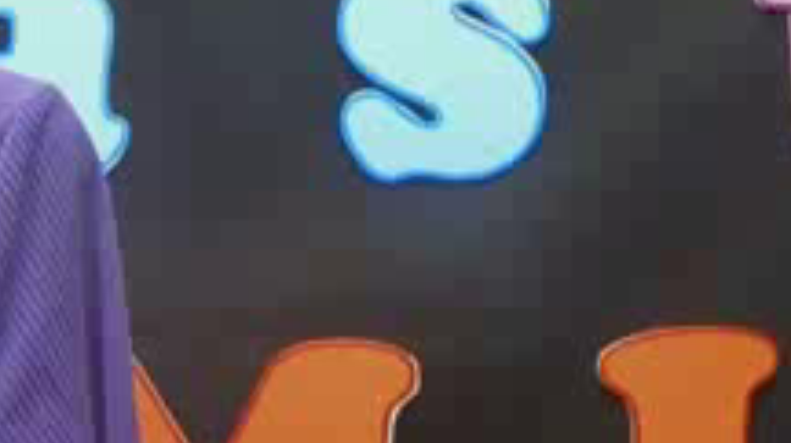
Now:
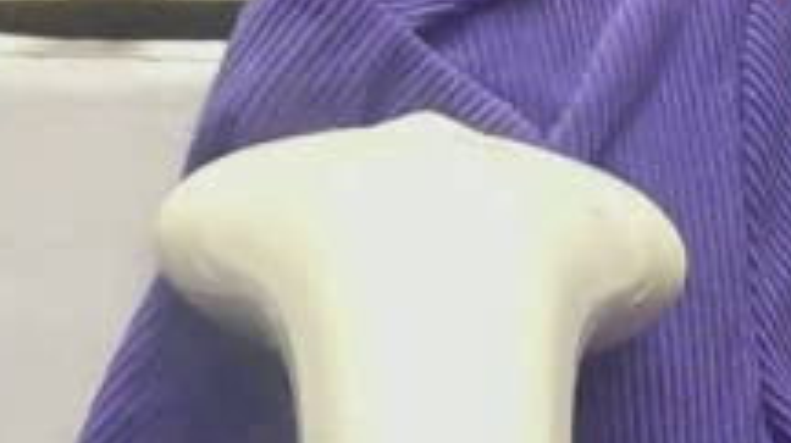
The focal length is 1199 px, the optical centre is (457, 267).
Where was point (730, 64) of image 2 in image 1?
out of view
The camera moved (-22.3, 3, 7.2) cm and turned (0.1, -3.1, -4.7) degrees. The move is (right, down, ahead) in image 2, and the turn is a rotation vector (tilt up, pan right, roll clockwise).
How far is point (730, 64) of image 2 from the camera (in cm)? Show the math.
Same point in image 1: out of view, so can't triangulate
Depth: about 32.8 cm
